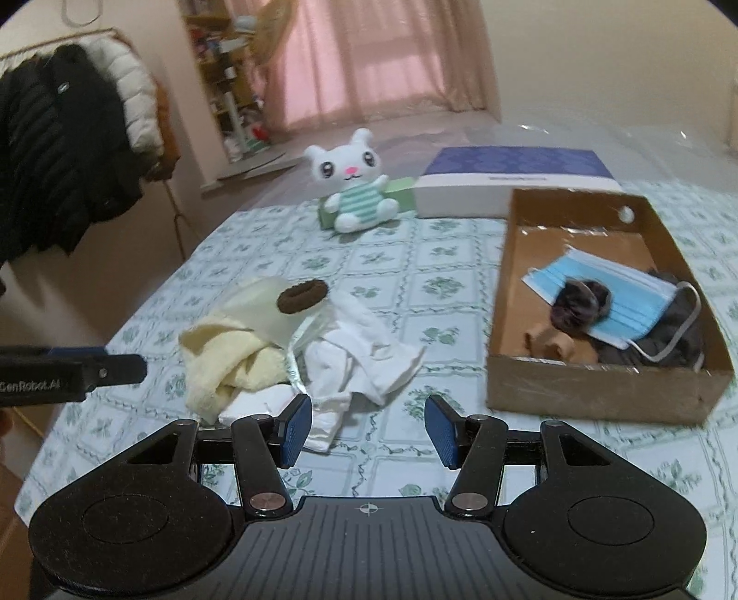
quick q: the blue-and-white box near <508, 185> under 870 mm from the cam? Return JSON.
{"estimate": true}
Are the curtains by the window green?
No, they're pink.
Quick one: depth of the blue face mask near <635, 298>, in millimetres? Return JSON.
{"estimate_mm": 264}
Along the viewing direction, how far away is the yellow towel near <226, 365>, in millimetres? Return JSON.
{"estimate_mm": 308}
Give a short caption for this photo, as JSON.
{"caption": "A robot gripper's view of a table with crumpled cloths, a plush toy and an open box"}
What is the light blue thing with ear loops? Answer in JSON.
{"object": "face mask"}
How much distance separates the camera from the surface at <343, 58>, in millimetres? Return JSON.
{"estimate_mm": 1648}
